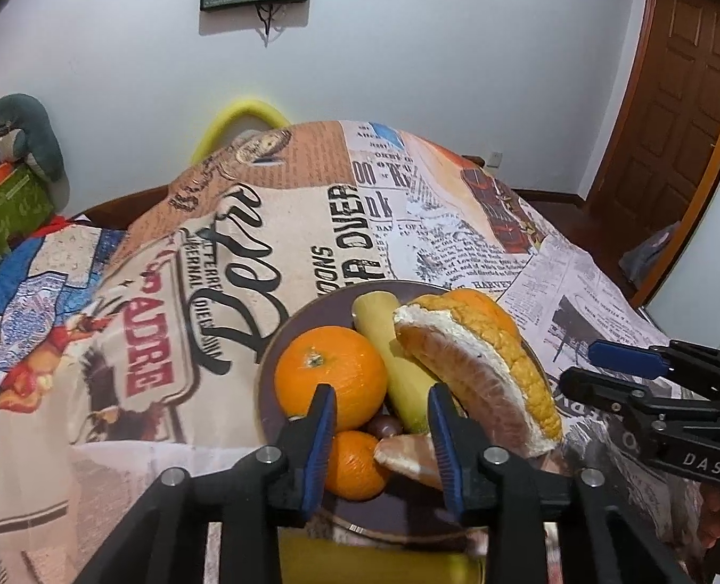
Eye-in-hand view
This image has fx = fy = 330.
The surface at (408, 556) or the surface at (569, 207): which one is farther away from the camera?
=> The surface at (569, 207) is the farther one.
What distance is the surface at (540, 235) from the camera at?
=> Depth: 0.406 metres.
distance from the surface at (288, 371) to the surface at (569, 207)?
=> Straight line: 2.391 metres.
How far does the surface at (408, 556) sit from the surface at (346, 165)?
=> Estimated: 0.466 metres.
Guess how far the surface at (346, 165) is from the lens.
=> The camera is 0.459 metres from the surface at (346, 165).
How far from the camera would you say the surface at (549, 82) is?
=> About 1.291 metres from the camera.
